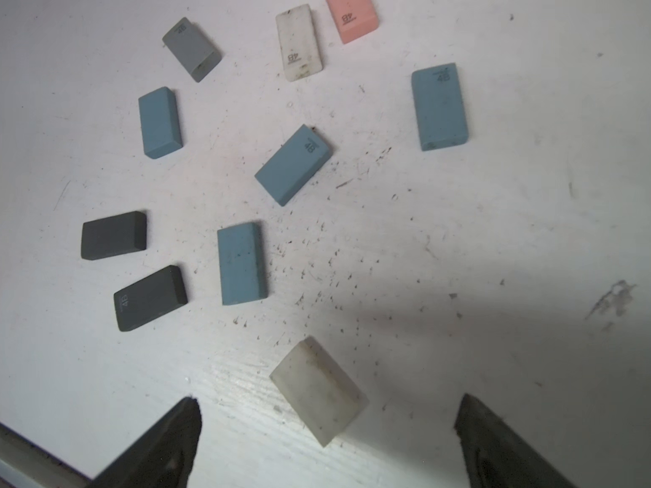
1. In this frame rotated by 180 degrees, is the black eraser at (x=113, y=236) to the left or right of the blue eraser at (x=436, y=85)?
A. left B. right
B
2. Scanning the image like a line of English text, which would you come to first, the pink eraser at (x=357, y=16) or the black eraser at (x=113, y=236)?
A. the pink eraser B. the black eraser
B
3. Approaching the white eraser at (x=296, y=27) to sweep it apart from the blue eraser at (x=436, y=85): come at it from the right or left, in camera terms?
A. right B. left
A
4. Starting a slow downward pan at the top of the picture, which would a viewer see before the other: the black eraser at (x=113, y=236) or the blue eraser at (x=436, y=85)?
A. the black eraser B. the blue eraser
B
